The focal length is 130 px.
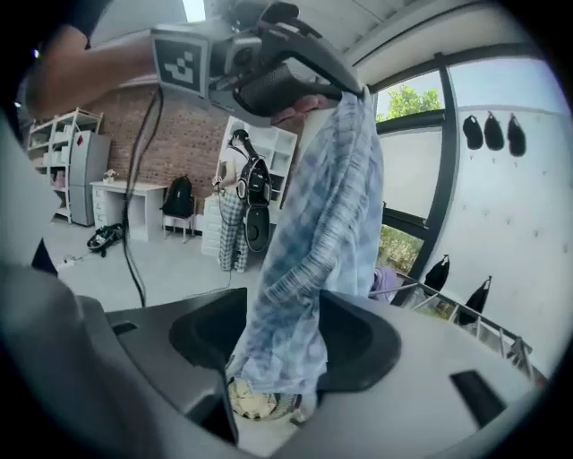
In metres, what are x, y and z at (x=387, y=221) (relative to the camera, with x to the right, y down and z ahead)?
(0.809, -0.028, 0.905)

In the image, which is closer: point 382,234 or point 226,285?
point 382,234

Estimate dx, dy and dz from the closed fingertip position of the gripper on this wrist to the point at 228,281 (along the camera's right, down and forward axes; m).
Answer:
(-0.590, 0.554, 1.253)

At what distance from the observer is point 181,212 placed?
5.431 ft

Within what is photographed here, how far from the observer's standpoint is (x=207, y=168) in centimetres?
191.3

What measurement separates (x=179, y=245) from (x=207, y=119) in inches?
78.58

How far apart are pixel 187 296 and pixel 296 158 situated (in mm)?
2442

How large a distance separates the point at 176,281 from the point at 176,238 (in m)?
1.06

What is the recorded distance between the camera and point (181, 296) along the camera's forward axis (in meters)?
0.95

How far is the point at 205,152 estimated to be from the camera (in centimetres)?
183.0

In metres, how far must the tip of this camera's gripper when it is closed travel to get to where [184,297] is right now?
1.35

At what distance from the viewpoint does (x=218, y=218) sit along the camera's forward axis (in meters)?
1.58

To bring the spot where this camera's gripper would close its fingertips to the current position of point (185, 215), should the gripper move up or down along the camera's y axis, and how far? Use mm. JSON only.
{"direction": "up", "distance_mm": 194}

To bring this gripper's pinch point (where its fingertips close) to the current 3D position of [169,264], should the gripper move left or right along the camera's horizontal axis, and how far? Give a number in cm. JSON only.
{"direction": "left", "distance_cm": 131.2}

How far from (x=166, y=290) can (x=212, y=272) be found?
1.794ft

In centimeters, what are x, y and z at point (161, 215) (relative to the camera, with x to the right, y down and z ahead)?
(-198.2, -16.0, 176.4)

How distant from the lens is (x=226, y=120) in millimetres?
1752

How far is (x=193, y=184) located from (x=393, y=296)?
2772 millimetres

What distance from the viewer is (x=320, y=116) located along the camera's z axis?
1561mm

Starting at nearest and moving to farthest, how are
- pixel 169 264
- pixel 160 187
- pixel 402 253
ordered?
pixel 402 253 < pixel 169 264 < pixel 160 187

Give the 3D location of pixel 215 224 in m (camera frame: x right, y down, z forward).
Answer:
(-0.852, -0.011, 1.590)

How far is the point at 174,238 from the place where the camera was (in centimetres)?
180.4

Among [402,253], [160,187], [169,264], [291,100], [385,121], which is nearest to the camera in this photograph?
[291,100]

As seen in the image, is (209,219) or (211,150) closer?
(209,219)

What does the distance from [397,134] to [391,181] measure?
457 mm

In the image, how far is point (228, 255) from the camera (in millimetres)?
1428

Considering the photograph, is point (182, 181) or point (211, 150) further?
point (211, 150)
